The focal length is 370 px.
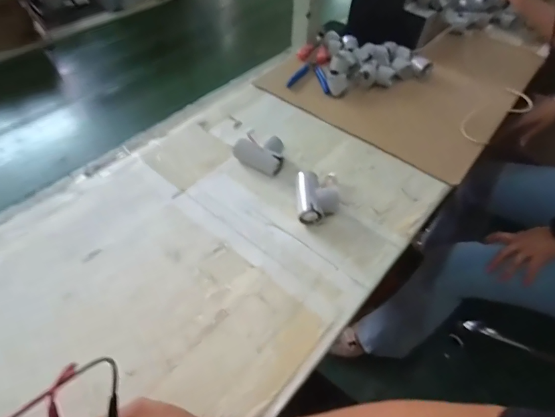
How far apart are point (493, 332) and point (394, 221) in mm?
824

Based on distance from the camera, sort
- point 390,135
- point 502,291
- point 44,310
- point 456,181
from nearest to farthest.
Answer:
point 44,310 → point 456,181 → point 390,135 → point 502,291

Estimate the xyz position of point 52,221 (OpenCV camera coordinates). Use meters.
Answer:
(-0.305, 0.018, 0.507)

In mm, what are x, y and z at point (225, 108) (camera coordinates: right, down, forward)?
(-93, -178, 669)

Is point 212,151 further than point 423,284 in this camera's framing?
No

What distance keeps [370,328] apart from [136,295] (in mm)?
802

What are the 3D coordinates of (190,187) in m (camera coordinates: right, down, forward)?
(-0.129, -0.031, 0.552)

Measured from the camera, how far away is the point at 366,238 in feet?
1.66

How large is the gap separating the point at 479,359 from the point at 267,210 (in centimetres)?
96.2

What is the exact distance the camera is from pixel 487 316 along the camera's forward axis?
111.5 centimetres

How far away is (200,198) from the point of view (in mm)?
541

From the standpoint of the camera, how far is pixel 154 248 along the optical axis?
486 mm

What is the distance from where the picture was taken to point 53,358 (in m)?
0.40

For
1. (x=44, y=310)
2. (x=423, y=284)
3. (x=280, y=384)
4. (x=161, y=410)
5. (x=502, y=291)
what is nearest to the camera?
(x=161, y=410)

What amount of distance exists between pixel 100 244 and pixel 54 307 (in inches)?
3.55

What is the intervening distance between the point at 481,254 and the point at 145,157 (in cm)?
68.2

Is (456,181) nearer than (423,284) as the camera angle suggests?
Yes

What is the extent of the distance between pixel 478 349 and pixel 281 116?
95.6cm

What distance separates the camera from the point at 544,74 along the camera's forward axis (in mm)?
1012

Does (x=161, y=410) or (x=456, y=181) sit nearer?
(x=161, y=410)

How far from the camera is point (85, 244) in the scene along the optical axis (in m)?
0.48

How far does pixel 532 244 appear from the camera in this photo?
70.2 centimetres

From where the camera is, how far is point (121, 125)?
3.327 ft
